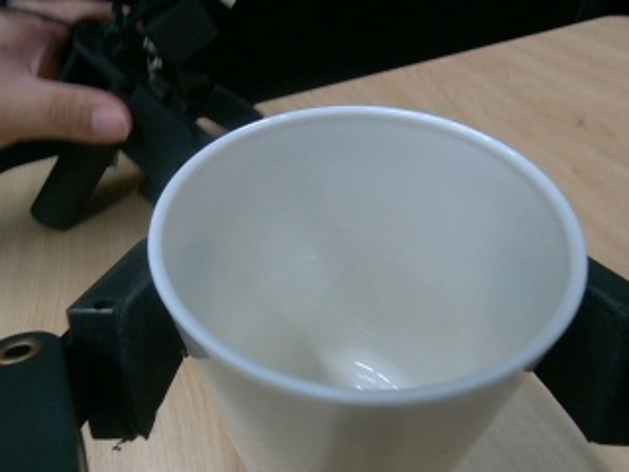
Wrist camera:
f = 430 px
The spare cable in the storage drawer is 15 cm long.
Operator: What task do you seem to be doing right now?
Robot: Gripping a cup
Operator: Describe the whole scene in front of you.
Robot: A white cup with nothing obvious inside is held between two dark gripper jaws, above a light wood-grain surface. At the upper left, a person's hand is on a black mechanical device. The background at the top is dark.
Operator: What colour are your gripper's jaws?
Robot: Black or very dark
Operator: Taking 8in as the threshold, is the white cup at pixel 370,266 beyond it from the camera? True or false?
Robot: false
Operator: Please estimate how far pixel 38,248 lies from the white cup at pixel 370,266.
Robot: about 8.1in
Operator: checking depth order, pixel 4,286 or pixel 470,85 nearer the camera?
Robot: pixel 4,286
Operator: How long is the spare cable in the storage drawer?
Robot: The spare cable in the storage drawer is 15 cm long.
